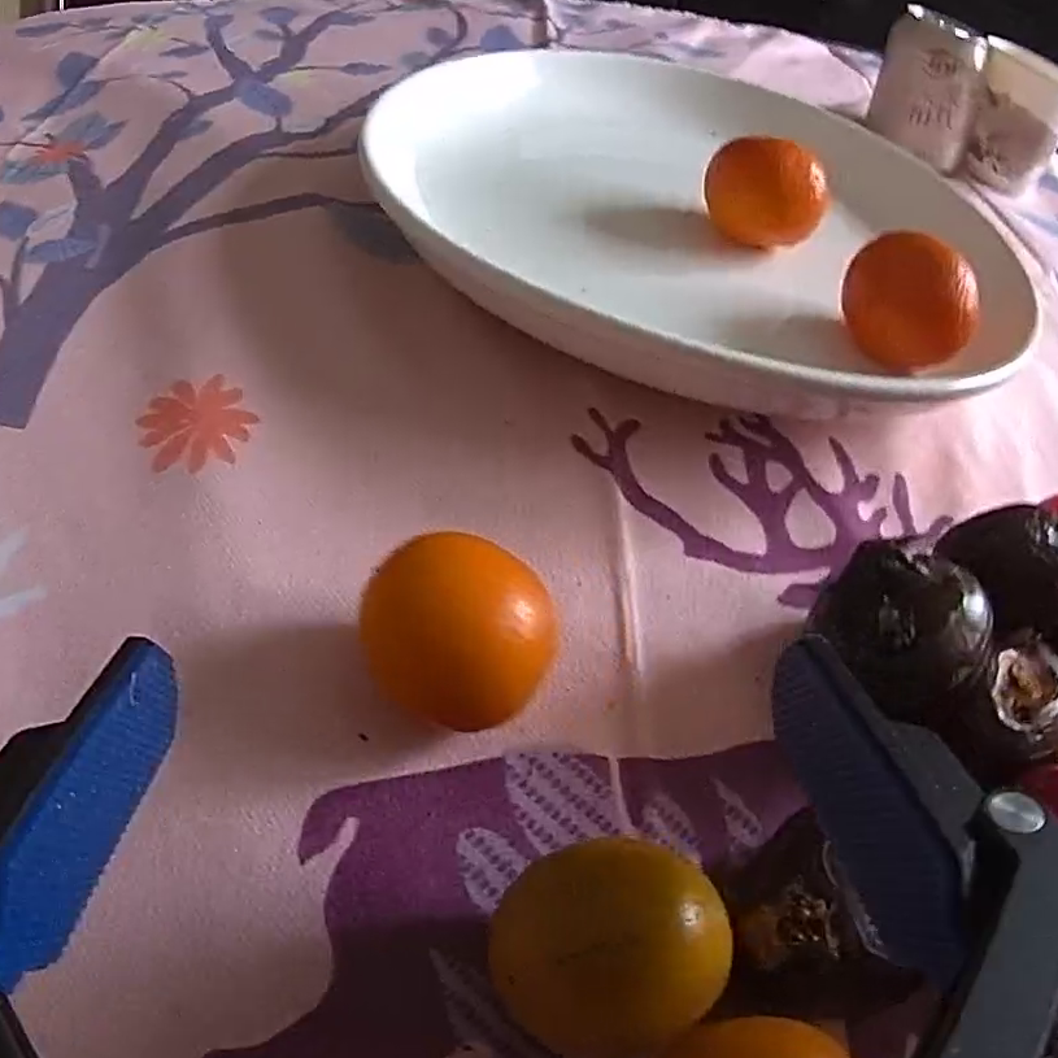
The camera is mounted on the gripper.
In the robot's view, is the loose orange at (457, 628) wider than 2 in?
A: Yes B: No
B
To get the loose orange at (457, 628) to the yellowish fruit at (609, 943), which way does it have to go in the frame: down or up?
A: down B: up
A
